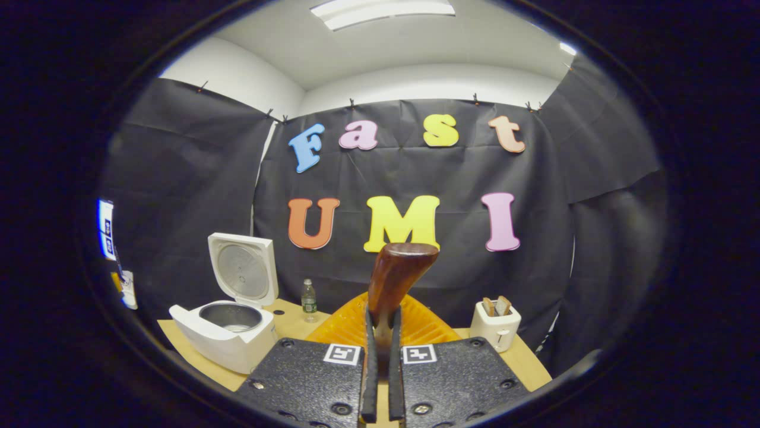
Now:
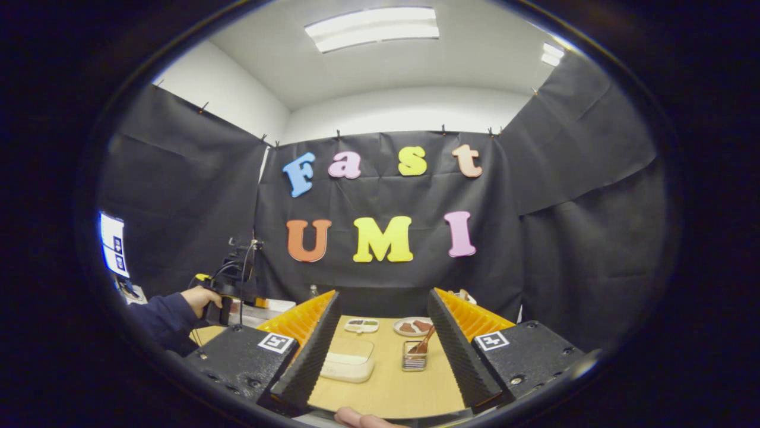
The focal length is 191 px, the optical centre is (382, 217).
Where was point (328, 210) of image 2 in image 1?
[336, 186]
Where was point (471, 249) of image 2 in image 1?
[514, 243]
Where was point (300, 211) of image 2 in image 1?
[304, 188]
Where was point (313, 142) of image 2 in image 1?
[323, 113]
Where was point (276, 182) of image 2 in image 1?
[281, 158]
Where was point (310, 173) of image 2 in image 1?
[318, 146]
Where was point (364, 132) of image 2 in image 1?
[382, 100]
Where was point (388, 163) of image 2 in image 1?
[411, 132]
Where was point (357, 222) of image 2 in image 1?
[371, 202]
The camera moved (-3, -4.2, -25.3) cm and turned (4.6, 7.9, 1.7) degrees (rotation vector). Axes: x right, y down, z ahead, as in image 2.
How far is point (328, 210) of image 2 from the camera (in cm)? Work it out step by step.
Same point in image 1: (336, 186)
Lens distortion: small
Without the rotation = (336, 186) rotated by (-4.6, -7.9, -1.7) degrees = (307, 202)
Disparity in x = 307 - 328 = -21 px
Pixels from centre = 307 - 382 = -75 px
Depth = (focal length * move right - pixels from centre * move ahead) / disparity = (191 * (-3) - (-75) * (-25.3)) / (-21) = (-573 - 1897.5) / (-21) = -2470.5 / (-21) = 117.6 cm
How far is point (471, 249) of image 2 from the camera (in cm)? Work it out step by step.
Same point in image 1: (514, 243)
Lens distortion: too large to triangulate
Depth ~ 102.7 cm
